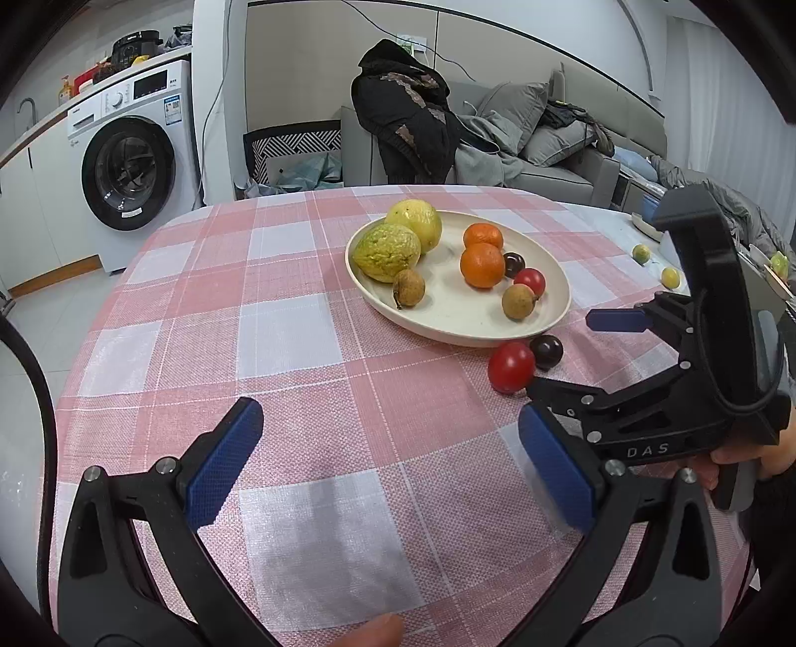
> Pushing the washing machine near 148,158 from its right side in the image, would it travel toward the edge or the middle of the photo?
The edge
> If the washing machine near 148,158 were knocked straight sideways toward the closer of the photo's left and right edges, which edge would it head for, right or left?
Left
